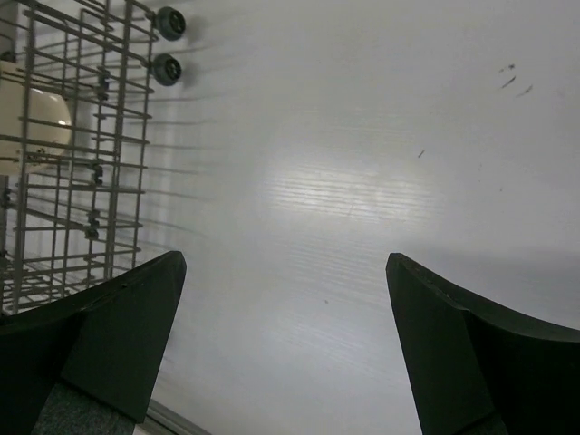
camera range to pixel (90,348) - 3.3 inches
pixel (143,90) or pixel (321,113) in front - Pixel (321,113)
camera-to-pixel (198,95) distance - 16.6 inches
